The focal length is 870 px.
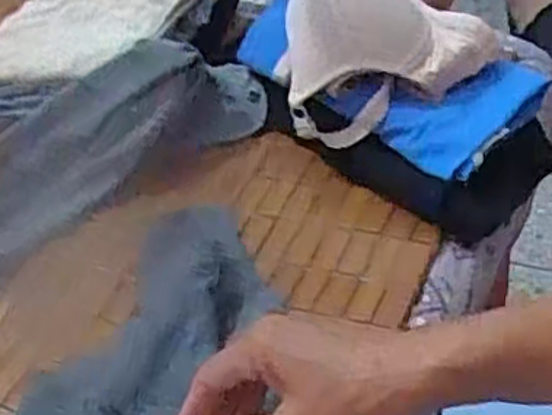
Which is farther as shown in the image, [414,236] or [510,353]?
[414,236]

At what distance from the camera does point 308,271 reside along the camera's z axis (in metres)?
0.629

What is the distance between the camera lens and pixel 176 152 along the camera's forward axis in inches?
29.29

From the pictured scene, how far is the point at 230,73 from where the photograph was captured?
0.773m

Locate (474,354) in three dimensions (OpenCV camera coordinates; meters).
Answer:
(0.087, 0.065, 0.379)

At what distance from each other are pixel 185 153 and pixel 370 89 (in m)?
0.171

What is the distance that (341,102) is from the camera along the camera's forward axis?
26.96 inches

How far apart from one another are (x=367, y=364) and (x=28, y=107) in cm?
47.1

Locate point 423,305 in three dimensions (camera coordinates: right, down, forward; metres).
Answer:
(0.101, 0.067, 0.595)

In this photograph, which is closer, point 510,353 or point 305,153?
point 510,353

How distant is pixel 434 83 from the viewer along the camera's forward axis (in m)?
0.673

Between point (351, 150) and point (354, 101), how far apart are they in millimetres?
39

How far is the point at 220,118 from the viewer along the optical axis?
0.752 meters

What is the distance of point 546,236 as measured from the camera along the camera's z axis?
123.3 cm

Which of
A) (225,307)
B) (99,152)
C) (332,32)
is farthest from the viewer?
(99,152)

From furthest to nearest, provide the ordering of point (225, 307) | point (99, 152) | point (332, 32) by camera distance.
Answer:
point (99, 152)
point (332, 32)
point (225, 307)

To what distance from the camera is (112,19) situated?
76.6 centimetres

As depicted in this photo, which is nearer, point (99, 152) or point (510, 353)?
point (510, 353)

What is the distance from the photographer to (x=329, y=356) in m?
0.408

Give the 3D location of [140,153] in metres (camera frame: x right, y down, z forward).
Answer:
(-0.111, -0.045, 0.740)

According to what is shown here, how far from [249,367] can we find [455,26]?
381 mm

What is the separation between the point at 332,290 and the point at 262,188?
12.9 centimetres

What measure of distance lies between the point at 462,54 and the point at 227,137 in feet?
0.701
